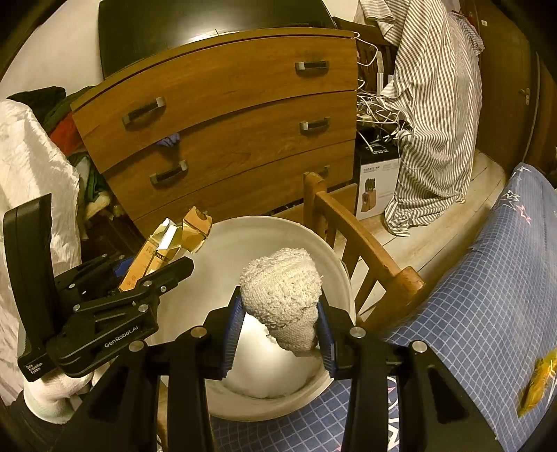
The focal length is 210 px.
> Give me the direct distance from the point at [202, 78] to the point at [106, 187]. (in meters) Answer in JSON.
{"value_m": 0.384}
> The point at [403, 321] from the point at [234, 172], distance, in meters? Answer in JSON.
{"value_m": 0.516}
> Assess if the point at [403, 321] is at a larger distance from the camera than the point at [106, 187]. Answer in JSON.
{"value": false}
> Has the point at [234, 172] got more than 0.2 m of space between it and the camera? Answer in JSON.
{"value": true}
